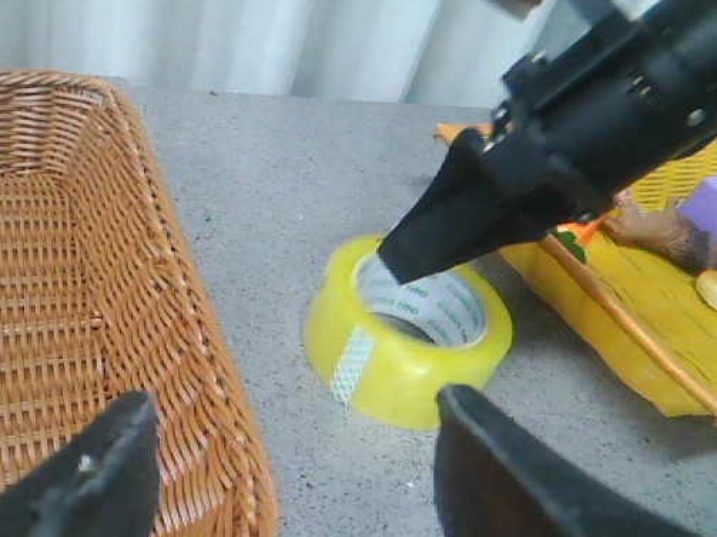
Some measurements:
Which way should the brown basket near (20, 288) slide to get closer to the centre of the photo, left or right? Right.
A stop to keep the tape from being dragged toward the gripper should go on which side of the tape, left or right, in the camera's view? Left.
Camera's-eye view: which sideways move, right or left, would risk hitting the tape? Right.
